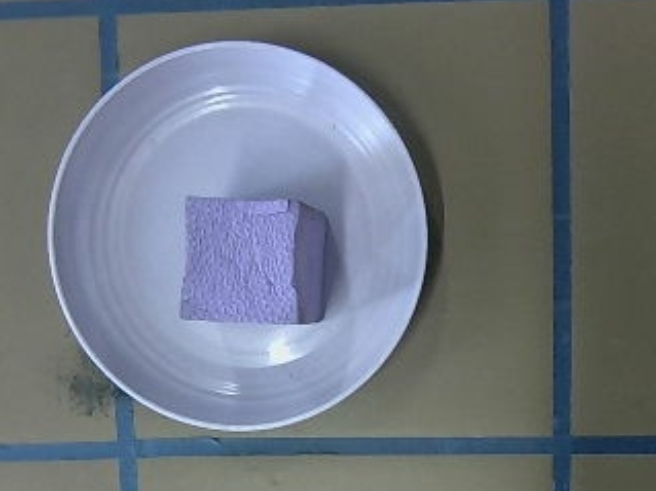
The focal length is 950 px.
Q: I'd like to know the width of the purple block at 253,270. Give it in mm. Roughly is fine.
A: Measured across, the purple block at 253,270 comes to 67 mm.
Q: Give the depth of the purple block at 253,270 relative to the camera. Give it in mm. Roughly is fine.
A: In camera coordinates, the purple block at 253,270 has a depth of 457 mm.
